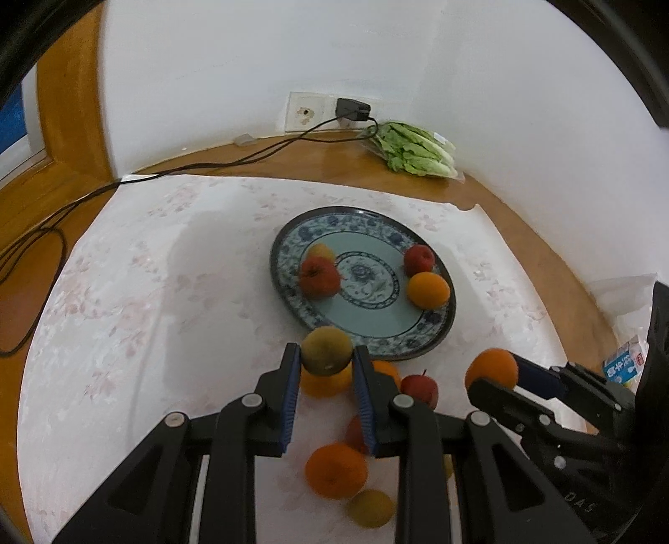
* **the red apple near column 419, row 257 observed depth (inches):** 9.0
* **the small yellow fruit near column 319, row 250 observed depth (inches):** 8.4
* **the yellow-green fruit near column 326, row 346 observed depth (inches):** 4.4
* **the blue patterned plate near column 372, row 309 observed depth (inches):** 8.4
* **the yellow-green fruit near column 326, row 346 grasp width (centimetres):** 2.3
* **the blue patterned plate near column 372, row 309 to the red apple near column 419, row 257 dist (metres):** 0.068
